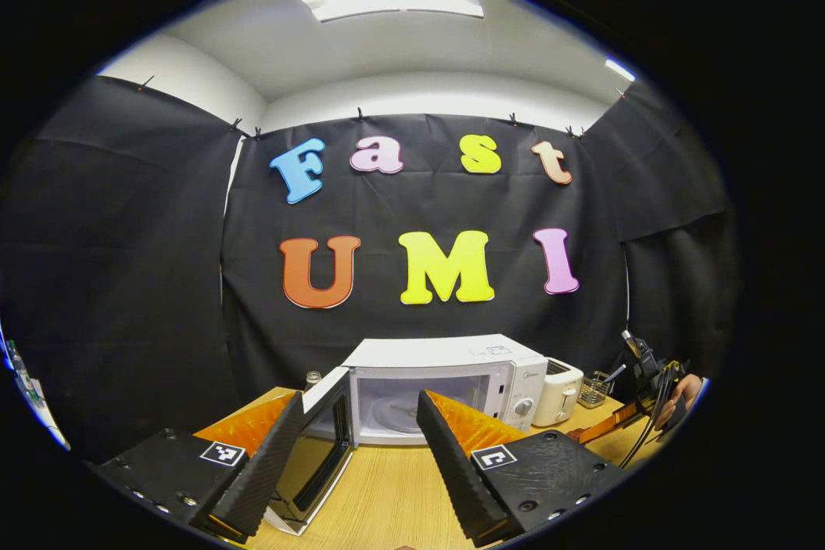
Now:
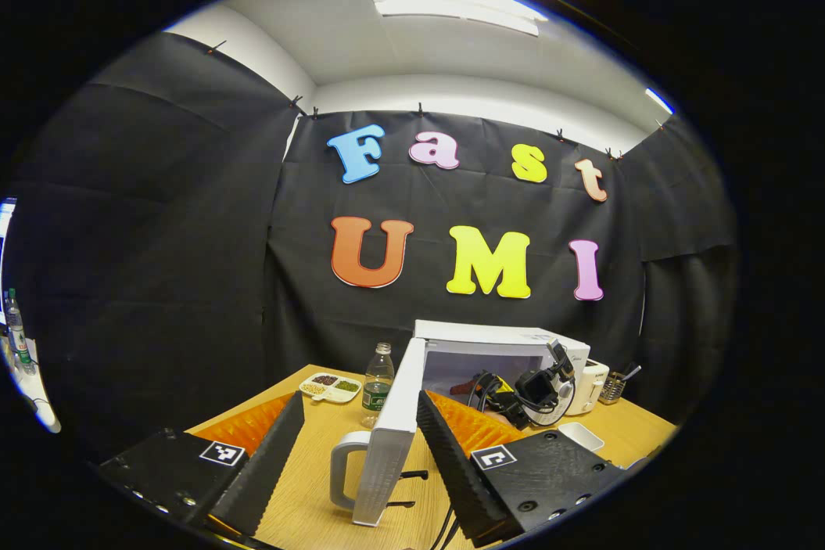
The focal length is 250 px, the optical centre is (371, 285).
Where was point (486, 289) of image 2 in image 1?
[444, 296]
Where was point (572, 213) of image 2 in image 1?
[534, 200]
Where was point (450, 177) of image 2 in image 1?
[395, 182]
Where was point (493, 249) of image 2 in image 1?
[447, 252]
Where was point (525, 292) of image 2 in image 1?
[488, 294]
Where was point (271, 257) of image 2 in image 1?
[228, 287]
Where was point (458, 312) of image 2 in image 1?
[417, 323]
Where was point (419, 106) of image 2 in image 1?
[359, 111]
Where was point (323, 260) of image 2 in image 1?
[275, 285]
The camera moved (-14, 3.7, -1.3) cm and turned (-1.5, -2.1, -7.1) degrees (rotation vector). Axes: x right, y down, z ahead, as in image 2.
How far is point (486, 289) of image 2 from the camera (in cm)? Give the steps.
Match in image 1: (444, 296)
Lens distortion: too large to triangulate
Depth by eye: about 84.8 cm
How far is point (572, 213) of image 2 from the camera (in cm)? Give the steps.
Match in image 1: (534, 200)
Lens distortion: too large to triangulate
Depth by eye: about 78.5 cm
